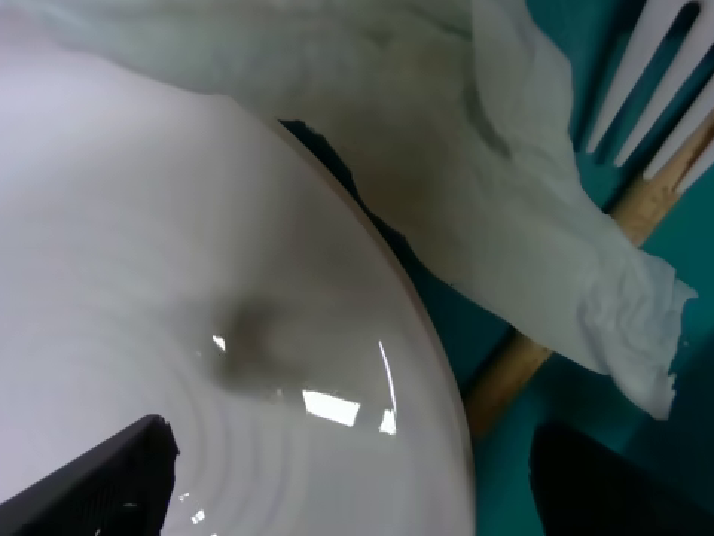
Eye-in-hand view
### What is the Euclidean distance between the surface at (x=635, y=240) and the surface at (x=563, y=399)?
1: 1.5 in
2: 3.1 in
1

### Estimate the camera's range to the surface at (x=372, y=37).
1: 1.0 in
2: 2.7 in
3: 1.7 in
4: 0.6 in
2

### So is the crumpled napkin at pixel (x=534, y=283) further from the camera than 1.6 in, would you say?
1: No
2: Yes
2

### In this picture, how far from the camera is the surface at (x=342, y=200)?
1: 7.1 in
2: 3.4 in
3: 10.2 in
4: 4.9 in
2

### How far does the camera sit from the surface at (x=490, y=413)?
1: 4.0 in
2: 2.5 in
1

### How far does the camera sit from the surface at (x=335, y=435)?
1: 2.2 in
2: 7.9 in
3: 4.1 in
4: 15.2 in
3

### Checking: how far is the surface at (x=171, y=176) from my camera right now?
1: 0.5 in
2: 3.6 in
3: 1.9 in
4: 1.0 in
2

